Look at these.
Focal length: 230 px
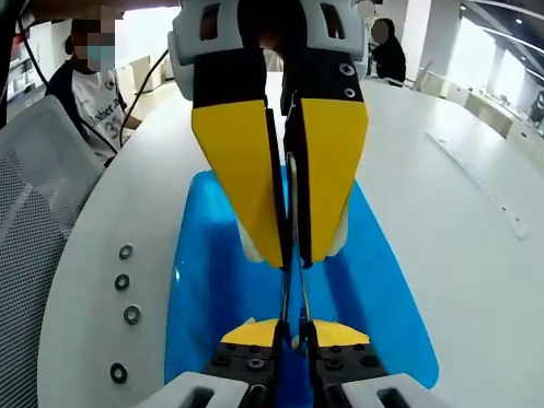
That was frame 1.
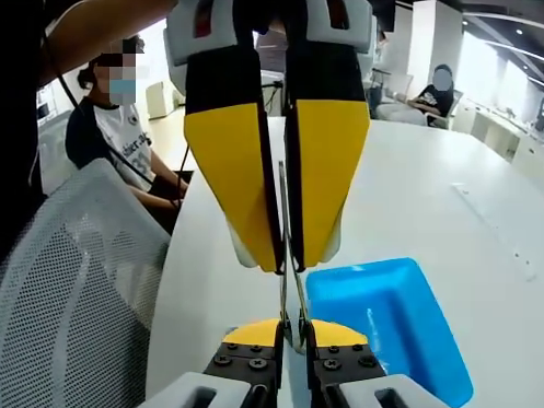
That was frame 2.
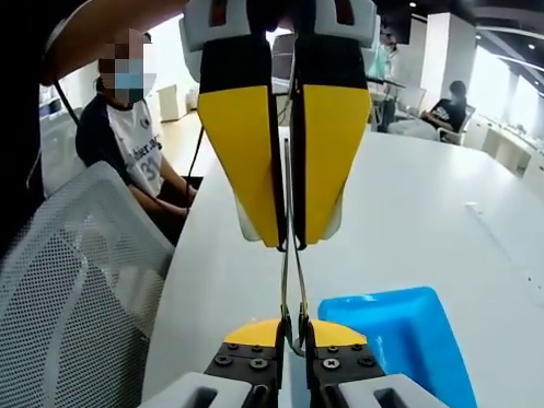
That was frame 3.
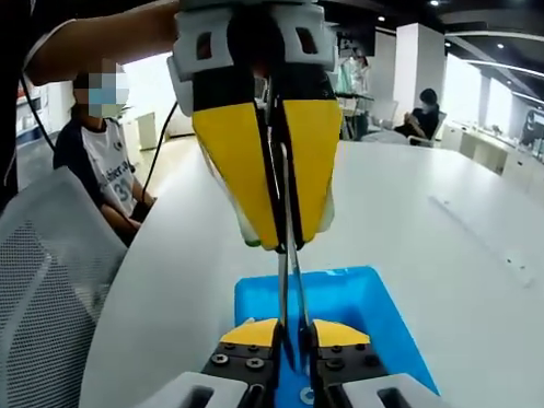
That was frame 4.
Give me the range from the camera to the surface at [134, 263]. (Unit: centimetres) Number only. 26.9
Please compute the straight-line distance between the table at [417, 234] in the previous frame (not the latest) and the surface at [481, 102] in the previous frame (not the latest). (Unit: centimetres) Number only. 442.0
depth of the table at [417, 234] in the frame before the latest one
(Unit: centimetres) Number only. 31.7
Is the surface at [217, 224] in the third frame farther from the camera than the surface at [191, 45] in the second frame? yes
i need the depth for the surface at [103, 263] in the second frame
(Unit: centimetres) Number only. 21.0
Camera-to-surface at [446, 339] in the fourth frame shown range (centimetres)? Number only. 15.1
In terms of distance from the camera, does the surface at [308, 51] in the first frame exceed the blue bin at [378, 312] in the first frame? no
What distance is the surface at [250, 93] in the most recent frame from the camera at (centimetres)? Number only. 7.2
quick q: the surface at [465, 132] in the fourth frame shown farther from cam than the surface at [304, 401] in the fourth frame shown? yes
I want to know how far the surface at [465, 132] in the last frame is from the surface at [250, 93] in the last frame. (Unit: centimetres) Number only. 319.7
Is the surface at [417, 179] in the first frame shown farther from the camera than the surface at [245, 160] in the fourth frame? yes
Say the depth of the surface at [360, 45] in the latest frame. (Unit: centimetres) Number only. 144.2
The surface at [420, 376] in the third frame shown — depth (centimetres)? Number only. 14.2
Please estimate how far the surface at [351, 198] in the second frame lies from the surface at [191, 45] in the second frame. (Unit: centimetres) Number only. 36.3
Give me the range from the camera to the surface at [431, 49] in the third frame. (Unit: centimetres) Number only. 262.1
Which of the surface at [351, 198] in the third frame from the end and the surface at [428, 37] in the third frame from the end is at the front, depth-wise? surface at [351, 198] in the third frame from the end
